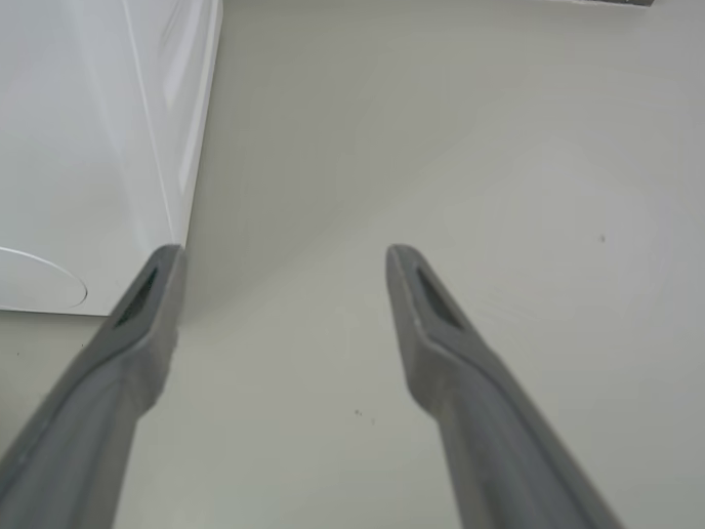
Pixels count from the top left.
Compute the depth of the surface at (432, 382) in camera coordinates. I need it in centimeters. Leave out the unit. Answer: 9.1
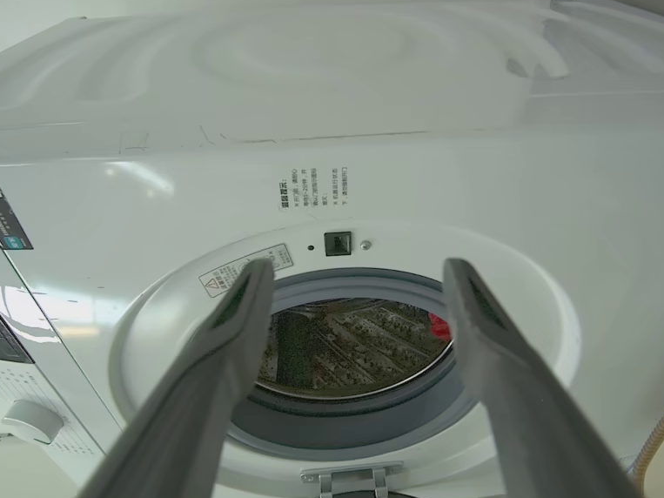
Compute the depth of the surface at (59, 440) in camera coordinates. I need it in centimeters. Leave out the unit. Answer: 49.0
